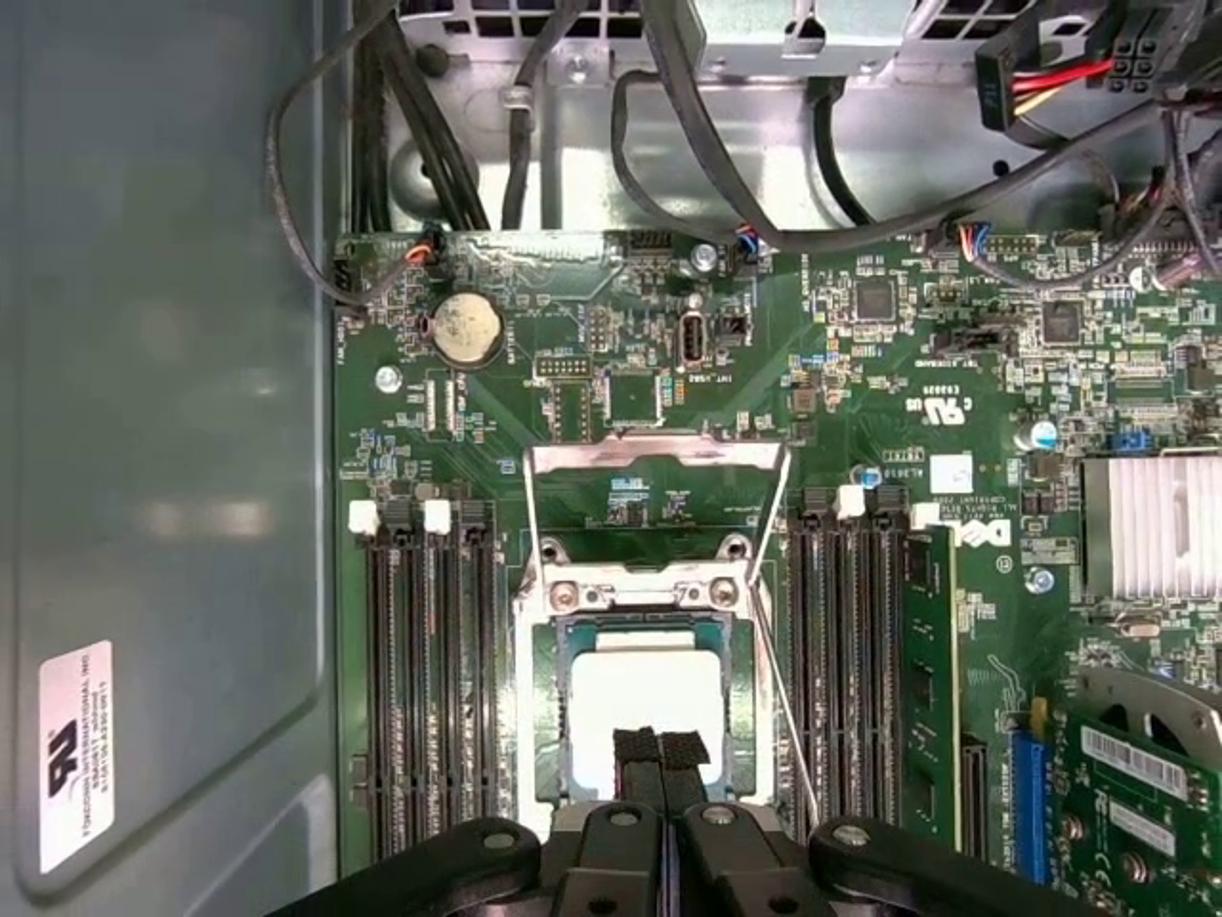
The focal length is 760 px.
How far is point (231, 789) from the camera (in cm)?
16.1
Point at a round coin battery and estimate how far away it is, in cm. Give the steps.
Location: (464, 329)
Opposite edges: (439, 301), (494, 357)
Size in the image = √((494 − 439)² + (357 − 301)²) = 78 px
Physical size ≈ 2.3 cm
Distance from the camera = focal length × physical size / size in the image = 760 × 2.3 / 78 = 22.4 cm
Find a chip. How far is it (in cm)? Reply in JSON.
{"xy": [646, 703], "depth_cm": 21.5}
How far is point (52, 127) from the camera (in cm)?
11.0
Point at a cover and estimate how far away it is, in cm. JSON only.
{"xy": [661, 455], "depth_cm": 22.2}
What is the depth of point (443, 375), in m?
0.22
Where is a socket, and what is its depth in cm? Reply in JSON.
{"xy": [571, 711], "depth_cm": 21.5}
